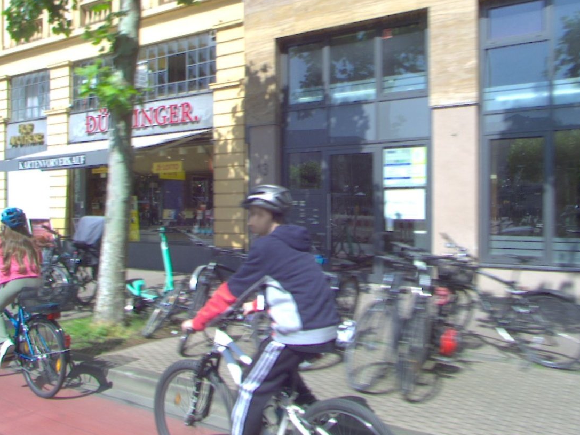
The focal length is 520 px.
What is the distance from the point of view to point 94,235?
7.95 meters

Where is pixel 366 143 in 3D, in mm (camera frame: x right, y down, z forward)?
(1377, -1270, 9364)

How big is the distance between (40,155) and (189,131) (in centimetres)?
344

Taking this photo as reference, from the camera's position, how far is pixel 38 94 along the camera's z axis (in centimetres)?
1568

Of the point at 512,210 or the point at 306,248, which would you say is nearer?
the point at 306,248

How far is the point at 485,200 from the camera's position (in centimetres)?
833

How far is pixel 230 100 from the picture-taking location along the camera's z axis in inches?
432

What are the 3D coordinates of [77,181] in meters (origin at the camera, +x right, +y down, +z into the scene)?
(-5.67, -0.93, 14.03)

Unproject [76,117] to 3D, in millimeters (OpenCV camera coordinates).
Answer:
(-5616, -2529, 13820)

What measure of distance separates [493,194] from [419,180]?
1.21 meters

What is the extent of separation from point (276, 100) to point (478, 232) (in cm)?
451

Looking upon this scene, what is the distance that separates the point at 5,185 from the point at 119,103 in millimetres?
11434

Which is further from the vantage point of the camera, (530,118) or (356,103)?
(356,103)

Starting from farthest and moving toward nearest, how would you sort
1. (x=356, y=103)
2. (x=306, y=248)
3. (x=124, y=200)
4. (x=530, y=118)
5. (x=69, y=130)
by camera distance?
(x=69, y=130) > (x=356, y=103) > (x=530, y=118) > (x=124, y=200) > (x=306, y=248)

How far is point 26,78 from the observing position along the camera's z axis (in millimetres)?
15869

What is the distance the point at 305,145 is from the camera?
33.1ft

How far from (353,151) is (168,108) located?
4855mm

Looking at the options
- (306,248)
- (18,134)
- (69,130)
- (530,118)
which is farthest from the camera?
(18,134)

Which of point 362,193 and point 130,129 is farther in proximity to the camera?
point 362,193

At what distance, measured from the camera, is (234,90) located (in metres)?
10.9

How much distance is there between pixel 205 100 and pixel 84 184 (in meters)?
4.35

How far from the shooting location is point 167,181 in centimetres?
1623

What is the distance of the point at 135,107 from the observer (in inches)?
254
